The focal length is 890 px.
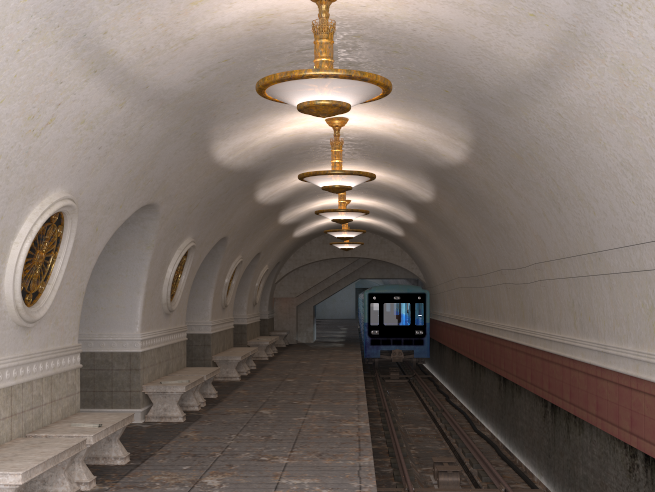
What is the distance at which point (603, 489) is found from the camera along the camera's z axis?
970 cm

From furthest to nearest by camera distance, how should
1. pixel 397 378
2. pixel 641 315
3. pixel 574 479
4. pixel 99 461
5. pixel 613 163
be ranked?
pixel 397 378 → pixel 574 479 → pixel 99 461 → pixel 641 315 → pixel 613 163

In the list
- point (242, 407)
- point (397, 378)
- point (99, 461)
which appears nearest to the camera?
point (99, 461)

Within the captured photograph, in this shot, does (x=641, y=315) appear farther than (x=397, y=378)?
No

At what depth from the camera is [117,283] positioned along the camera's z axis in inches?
475

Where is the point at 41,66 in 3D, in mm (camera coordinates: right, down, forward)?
(-1887, -1181, 5907)

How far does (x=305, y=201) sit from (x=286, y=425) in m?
8.80

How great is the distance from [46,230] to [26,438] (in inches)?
75.9

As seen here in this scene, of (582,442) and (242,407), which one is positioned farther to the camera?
(242,407)

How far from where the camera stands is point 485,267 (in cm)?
1649

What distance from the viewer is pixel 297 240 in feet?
91.2

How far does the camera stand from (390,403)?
22615 mm

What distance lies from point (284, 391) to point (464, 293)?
20.9 ft

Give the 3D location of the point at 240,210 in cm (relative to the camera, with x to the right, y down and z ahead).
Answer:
(-156, -63, 1593)

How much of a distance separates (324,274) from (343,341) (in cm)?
362

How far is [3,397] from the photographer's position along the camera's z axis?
733cm

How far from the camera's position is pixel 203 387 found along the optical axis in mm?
15050

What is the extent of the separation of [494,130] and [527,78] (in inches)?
82.0

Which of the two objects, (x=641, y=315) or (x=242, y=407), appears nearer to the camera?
(x=641, y=315)

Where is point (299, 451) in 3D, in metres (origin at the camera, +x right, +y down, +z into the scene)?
(-0.31, 2.29, 9.78)

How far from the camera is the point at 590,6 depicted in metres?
5.54

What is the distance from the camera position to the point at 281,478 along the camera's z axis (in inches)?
327

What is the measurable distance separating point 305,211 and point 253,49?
1386cm
